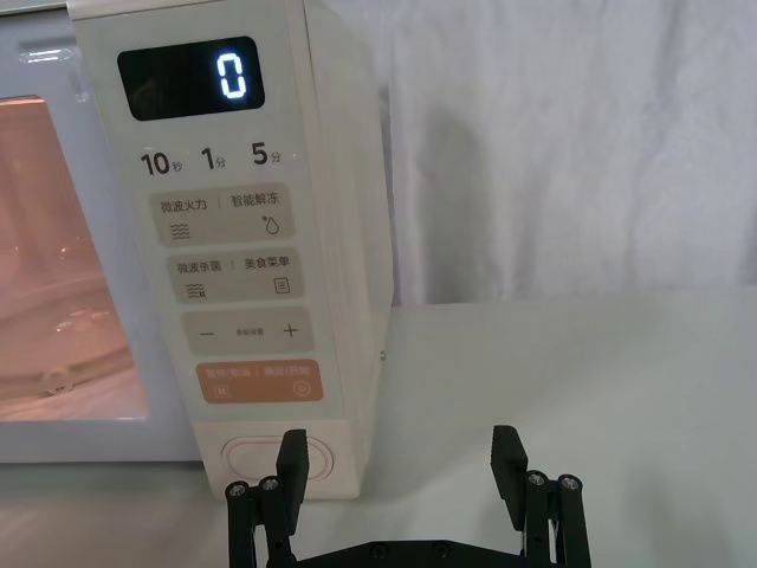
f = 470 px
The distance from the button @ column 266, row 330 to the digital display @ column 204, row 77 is 0.10 metres.
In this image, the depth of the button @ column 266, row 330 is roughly 0.21 metres.
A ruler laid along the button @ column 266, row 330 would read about 0.06 metres.
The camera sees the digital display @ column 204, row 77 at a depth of 0.17 metres.
